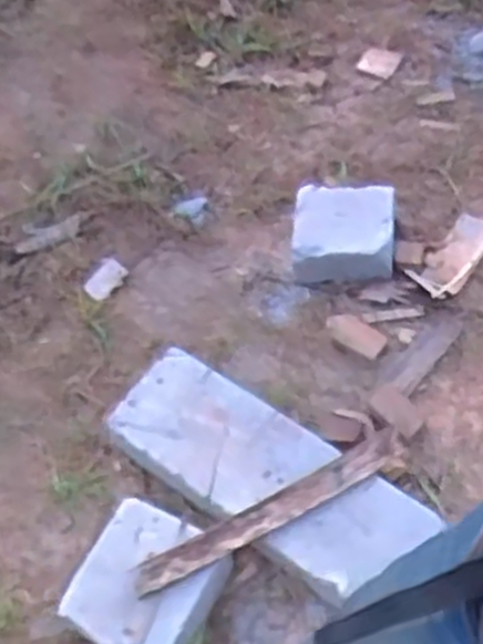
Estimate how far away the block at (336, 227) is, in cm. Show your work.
Opposite edges: (292, 233), (395, 233)
Real size: about 20.6 cm
Size in pixels = 395 - 292 = 103 px
Focal length: about 880 px
Distance from the camera = focal length * real size / size in pixels = 880 * 20.6 / 103 = 176.0 cm
